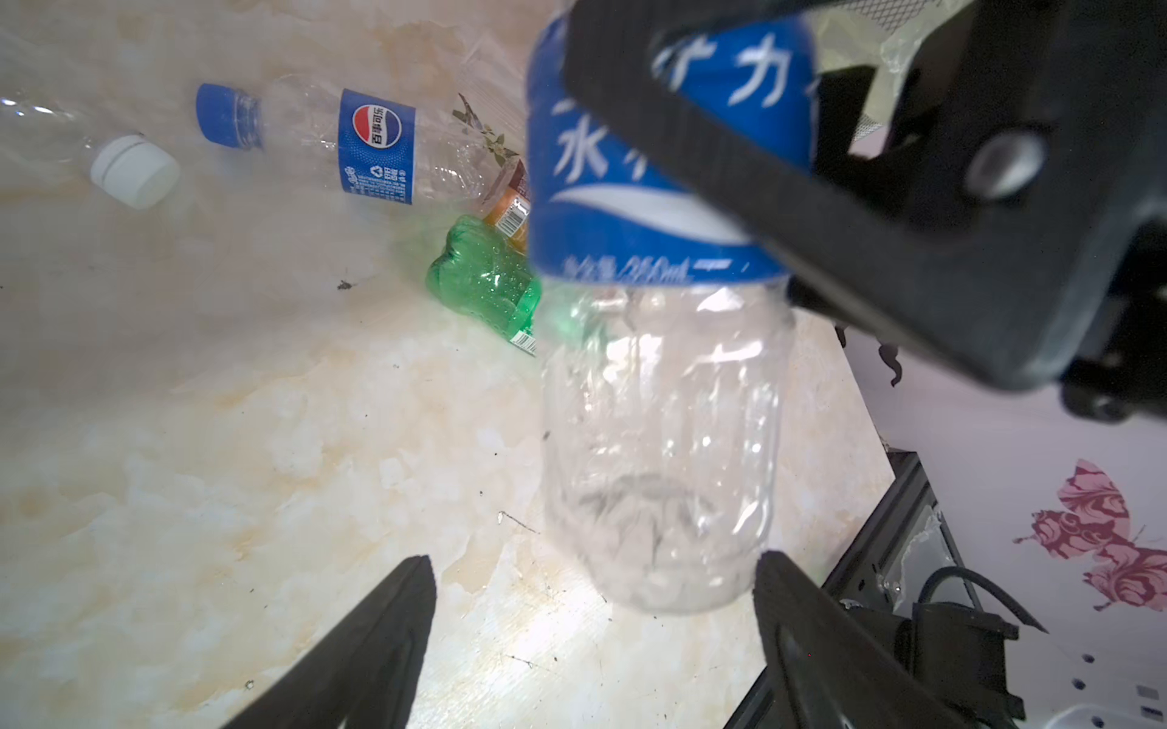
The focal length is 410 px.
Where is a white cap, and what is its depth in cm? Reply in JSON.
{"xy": [133, 171], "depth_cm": 20.6}
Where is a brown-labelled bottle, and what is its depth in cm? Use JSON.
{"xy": [507, 214], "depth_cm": 28.6}
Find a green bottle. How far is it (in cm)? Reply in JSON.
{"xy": [484, 277], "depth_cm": 27.1}
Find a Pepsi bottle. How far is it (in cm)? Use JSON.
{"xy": [375, 147], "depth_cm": 24.8}
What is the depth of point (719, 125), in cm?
6.1
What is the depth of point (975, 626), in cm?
32.8
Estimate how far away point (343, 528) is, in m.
0.239
